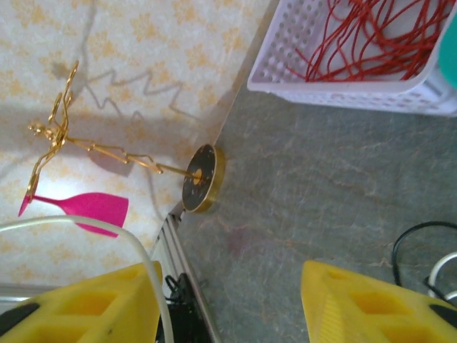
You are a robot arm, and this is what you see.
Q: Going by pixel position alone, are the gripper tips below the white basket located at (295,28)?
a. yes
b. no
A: a. yes
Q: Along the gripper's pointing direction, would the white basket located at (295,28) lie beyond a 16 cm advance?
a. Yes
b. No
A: a. Yes
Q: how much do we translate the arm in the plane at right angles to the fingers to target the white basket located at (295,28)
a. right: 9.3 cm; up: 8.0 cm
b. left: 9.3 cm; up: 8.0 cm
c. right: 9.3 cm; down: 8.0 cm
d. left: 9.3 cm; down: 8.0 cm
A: a. right: 9.3 cm; up: 8.0 cm
